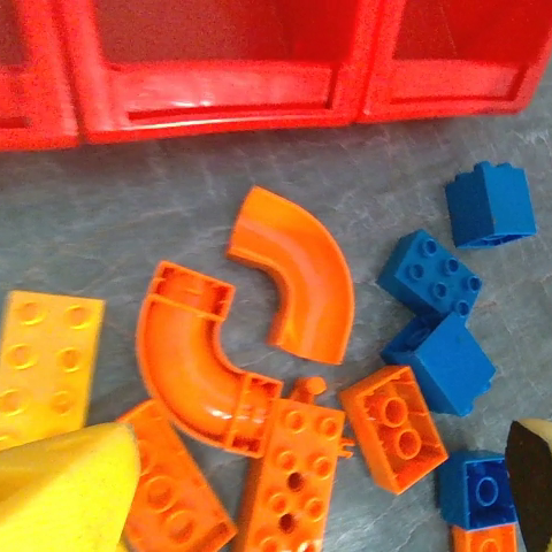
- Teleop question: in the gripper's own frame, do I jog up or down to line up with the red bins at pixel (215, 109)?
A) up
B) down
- A
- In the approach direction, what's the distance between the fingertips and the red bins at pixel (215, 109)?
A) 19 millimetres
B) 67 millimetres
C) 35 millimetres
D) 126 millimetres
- D
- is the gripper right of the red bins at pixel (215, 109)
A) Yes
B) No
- A
